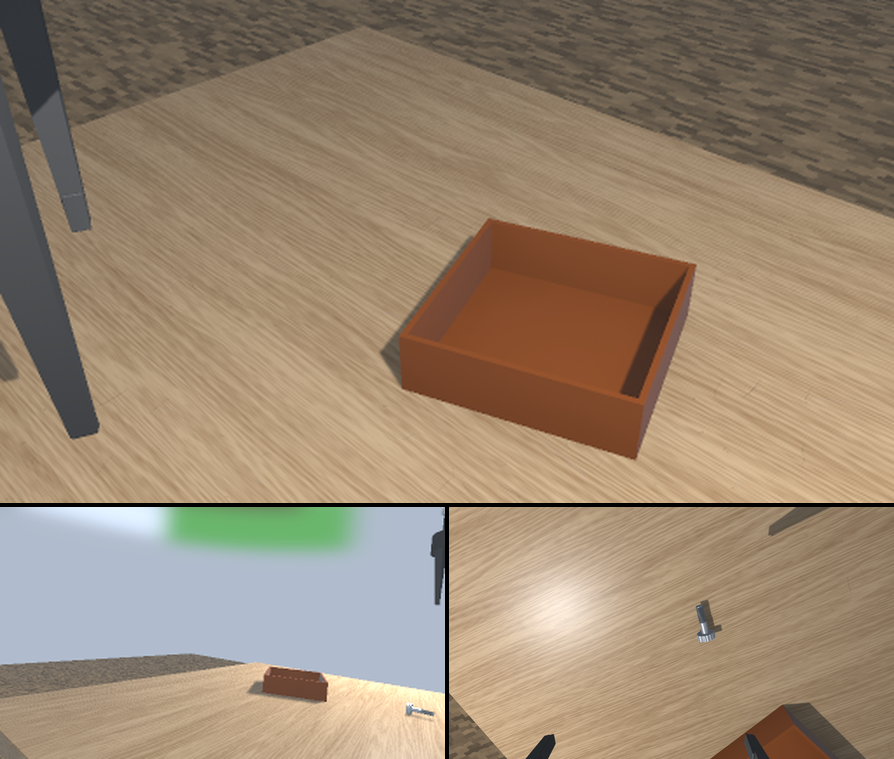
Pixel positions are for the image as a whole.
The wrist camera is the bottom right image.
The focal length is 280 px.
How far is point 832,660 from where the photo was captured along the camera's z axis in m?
0.41

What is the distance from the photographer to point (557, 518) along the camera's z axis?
34.2cm

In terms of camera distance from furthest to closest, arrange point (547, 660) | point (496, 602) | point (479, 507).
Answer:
1. point (547, 660)
2. point (496, 602)
3. point (479, 507)

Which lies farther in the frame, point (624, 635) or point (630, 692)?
point (630, 692)

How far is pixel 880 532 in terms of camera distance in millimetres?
346

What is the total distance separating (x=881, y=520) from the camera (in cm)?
34.1

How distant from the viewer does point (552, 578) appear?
36.8 cm

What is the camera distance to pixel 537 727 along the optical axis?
45.5 cm

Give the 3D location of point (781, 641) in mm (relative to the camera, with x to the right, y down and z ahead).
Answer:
(156, 12, 399)

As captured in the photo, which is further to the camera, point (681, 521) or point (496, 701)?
point (496, 701)

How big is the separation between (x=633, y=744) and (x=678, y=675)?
0.15 m

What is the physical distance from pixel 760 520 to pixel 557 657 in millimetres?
330

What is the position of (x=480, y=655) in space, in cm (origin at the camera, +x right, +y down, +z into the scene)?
(-27.7, 3.2, 40.9)

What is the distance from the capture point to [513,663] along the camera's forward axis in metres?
0.41

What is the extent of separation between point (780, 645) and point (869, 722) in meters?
0.21

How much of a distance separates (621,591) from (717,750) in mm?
304

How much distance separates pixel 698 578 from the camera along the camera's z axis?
36.7 cm
